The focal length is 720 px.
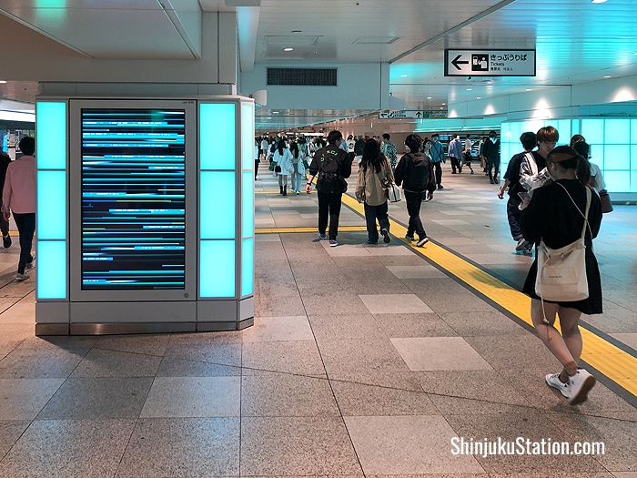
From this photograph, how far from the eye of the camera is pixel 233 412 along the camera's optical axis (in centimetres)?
443

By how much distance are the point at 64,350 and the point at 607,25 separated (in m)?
8.09

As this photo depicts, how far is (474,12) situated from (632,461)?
621 centimetres

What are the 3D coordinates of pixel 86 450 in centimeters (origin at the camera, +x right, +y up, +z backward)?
(-124, -113, -386)

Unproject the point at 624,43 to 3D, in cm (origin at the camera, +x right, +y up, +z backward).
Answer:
(484, 309, -1139)

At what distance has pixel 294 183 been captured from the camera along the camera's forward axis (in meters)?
22.6

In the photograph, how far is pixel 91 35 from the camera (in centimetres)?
523

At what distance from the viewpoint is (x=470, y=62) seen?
11.5m

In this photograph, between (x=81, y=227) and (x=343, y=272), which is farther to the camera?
(x=343, y=272)

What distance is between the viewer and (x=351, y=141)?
4022 cm

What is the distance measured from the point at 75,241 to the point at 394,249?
590 cm

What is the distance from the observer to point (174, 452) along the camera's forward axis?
12.6 ft

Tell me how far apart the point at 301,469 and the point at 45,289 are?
3612 mm

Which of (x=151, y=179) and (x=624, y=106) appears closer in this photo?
(x=151, y=179)

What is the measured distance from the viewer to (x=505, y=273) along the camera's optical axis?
9094mm

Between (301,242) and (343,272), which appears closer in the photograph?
(343,272)

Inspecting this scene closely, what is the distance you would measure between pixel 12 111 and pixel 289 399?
1858 cm

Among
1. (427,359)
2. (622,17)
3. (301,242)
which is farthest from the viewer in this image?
(301,242)

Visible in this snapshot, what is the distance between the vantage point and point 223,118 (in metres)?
6.32

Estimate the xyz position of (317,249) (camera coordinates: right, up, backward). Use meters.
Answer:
(-0.02, -0.17, -11.08)

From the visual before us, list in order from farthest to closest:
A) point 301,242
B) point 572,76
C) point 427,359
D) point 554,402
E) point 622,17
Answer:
point 572,76, point 301,242, point 622,17, point 427,359, point 554,402

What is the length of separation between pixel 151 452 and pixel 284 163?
18.0m

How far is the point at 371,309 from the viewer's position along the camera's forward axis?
23.8ft
